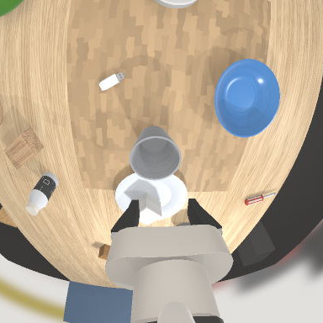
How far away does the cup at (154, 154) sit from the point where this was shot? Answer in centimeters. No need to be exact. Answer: That's 32 centimeters.
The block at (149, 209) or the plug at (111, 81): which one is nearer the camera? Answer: The plug is the nearer one.
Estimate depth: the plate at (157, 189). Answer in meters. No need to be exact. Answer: Somewhere near 0.38 meters.
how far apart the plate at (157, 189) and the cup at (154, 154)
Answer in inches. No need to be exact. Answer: That's roughly 4 inches.
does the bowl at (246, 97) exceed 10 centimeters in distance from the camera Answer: yes
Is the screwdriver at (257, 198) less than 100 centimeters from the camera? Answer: yes
